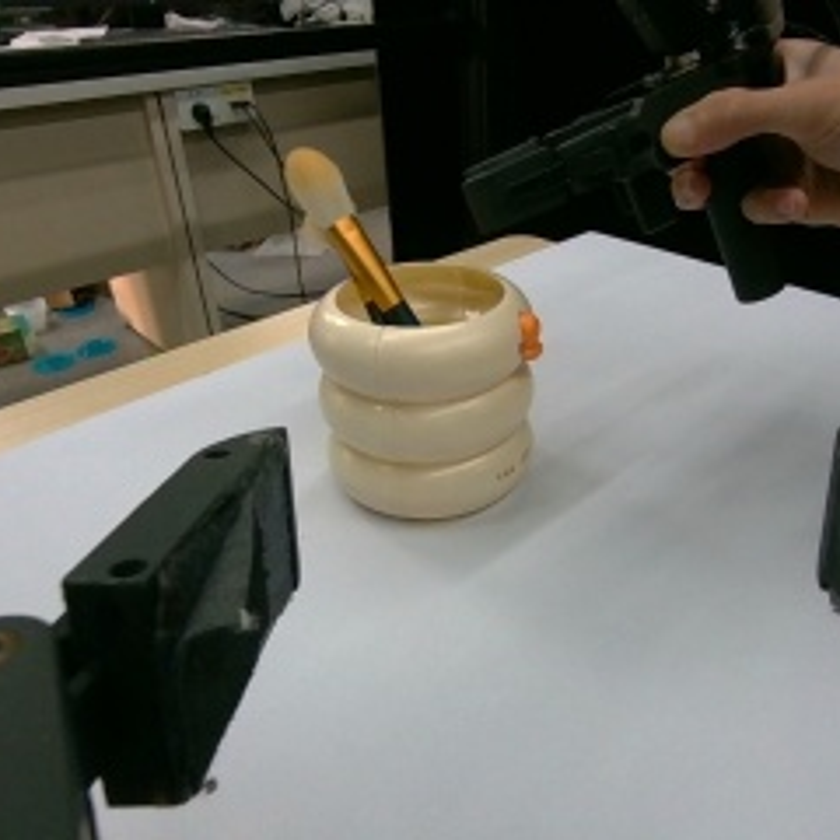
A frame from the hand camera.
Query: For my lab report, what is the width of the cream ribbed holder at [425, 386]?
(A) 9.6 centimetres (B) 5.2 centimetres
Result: A
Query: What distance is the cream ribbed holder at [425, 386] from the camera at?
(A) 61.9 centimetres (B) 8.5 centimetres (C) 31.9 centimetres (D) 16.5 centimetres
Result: C
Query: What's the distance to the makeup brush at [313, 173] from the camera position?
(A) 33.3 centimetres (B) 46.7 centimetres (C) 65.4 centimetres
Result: A
